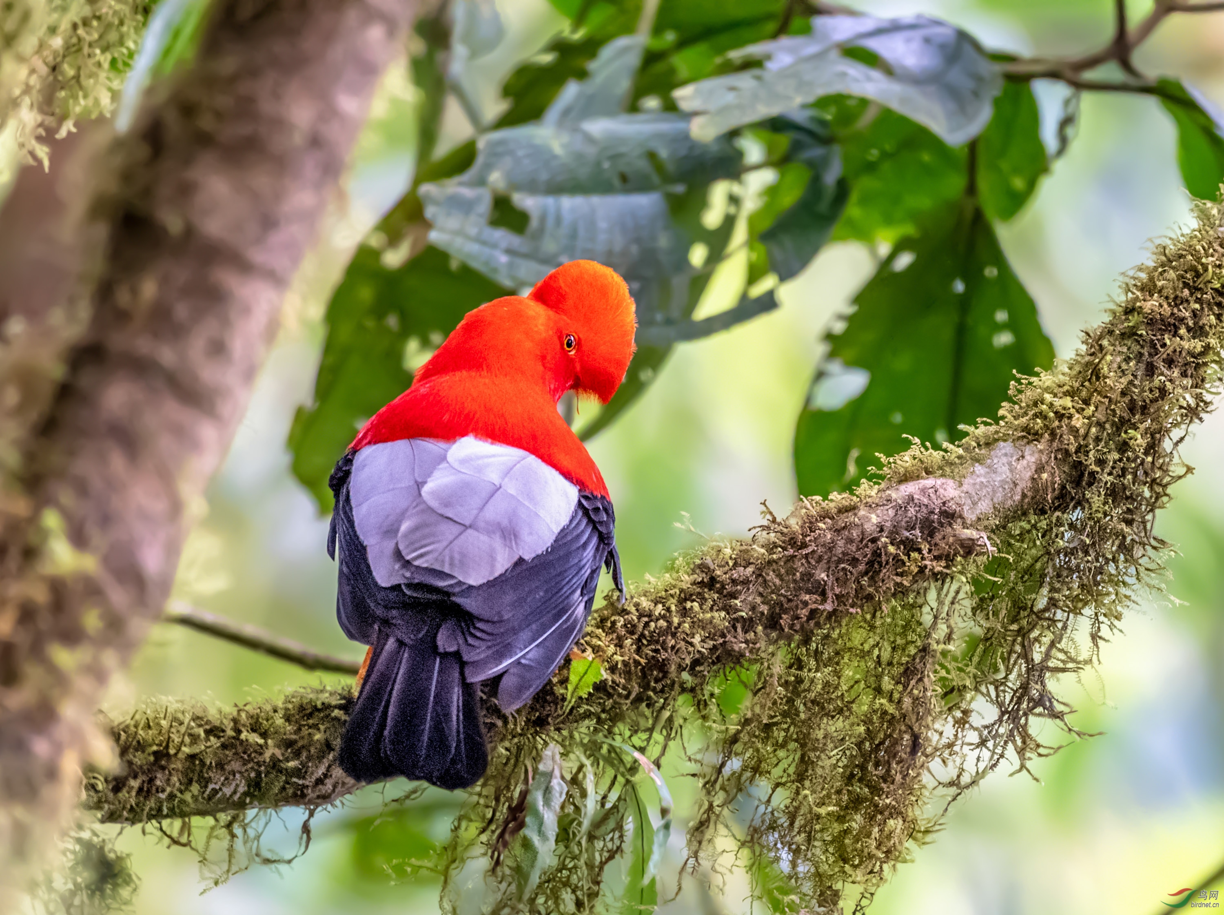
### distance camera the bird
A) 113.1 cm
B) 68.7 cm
B)

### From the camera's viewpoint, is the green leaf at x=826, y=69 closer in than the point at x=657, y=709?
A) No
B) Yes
A)

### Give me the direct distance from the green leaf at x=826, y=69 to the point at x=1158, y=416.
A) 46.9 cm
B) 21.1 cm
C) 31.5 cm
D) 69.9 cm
C)

